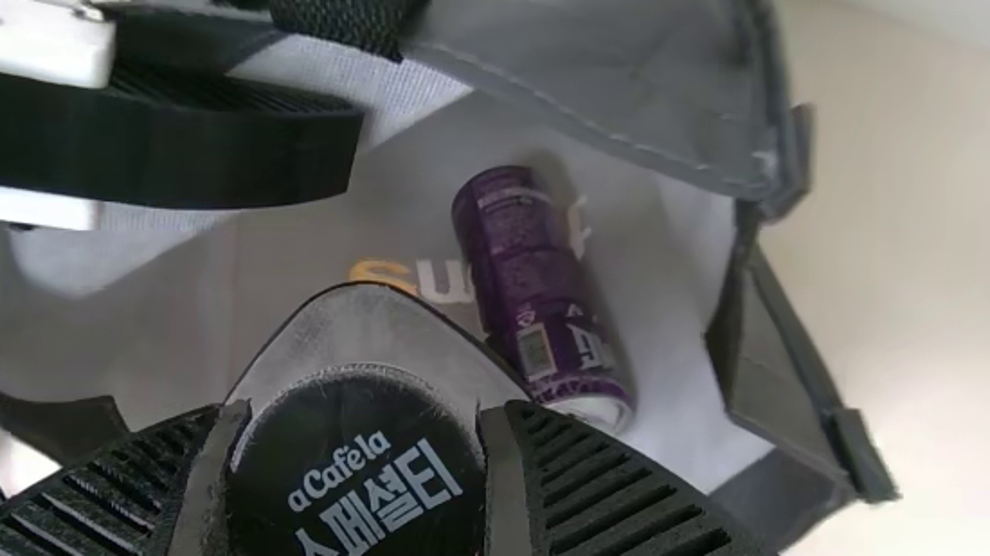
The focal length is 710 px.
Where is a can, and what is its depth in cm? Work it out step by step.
Pixel: (531, 285)
Edges: (480, 321), (585, 278)
Apparent size = sqrt((585 - 480)^2 + (321 - 278)^2) = 113 px
Real size: about 5.4 cm
Depth = focal length * real size / apparent size = 710 * 5.4 / 113 = 33.9 cm
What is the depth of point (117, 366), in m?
0.226
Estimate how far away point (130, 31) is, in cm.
15.8
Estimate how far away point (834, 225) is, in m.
0.364
